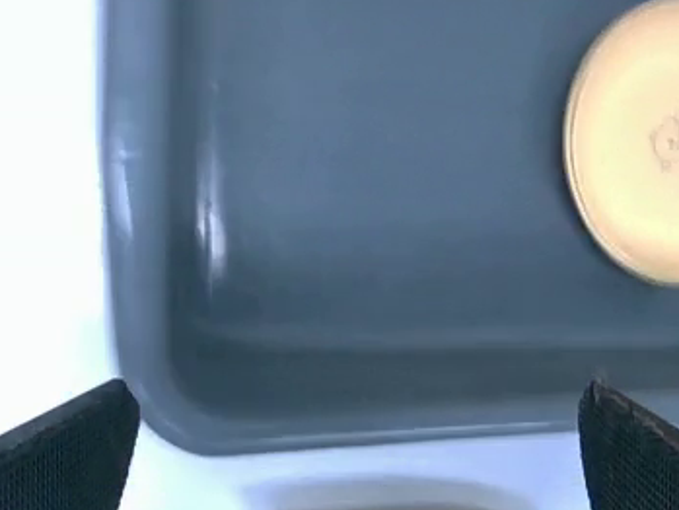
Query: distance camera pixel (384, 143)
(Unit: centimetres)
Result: 49.9 cm.
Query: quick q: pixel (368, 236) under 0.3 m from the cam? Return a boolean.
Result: False
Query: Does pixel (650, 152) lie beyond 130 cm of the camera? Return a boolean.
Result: False
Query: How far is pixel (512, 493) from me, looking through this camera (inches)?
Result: 20.9 in.
